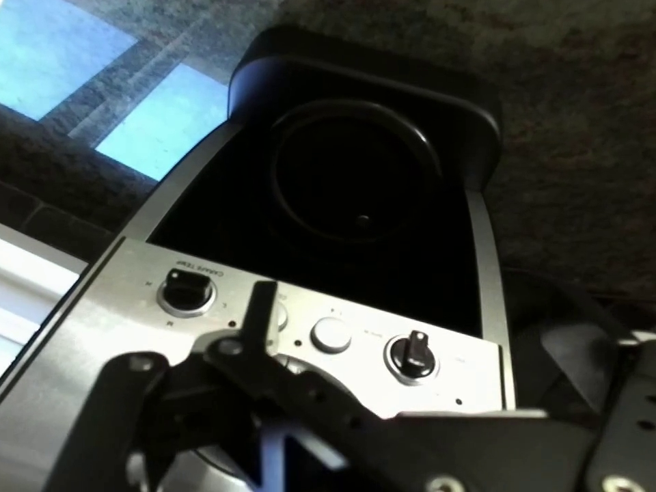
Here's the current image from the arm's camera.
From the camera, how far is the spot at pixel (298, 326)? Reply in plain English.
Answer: That's 175 millimeters.
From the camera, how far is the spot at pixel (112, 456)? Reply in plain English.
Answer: That's 81 millimeters.
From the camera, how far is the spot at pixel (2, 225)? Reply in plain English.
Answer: That's 484 millimeters.
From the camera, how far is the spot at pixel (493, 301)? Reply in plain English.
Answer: That's 251 millimeters.
